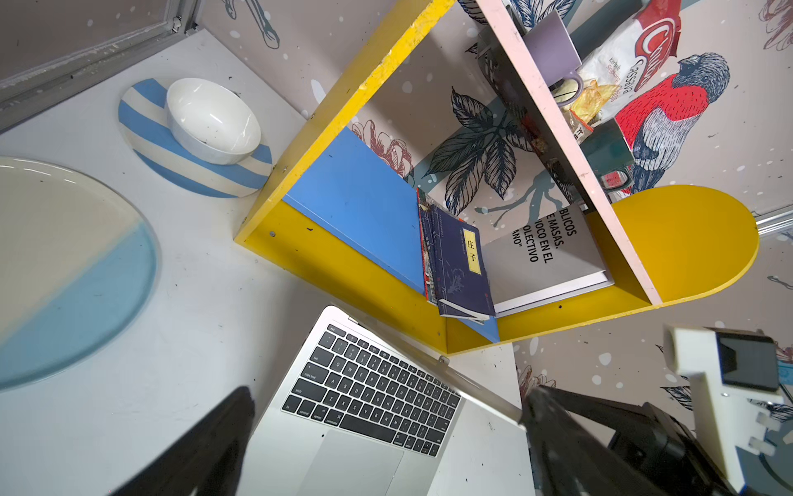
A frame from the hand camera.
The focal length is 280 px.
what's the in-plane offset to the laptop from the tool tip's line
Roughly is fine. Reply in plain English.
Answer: Move 0.05 m left and 0.27 m down.
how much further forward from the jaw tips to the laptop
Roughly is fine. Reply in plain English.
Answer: About 0.15 m along the axis.
